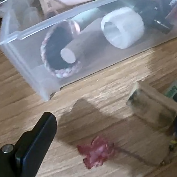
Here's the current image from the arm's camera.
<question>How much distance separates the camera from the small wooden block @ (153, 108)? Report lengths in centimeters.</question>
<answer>about 11.6 cm</answer>
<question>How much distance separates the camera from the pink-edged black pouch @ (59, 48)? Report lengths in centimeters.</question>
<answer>about 11.8 cm</answer>
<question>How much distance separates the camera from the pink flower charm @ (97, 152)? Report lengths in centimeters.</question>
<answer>about 12.0 cm</answer>
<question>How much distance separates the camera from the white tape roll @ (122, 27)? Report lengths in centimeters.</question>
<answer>about 12.4 cm</answer>
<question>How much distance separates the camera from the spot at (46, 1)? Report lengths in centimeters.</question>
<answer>about 21.8 cm</answer>
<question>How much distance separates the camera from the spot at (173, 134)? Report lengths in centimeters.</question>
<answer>about 11.5 cm</answer>
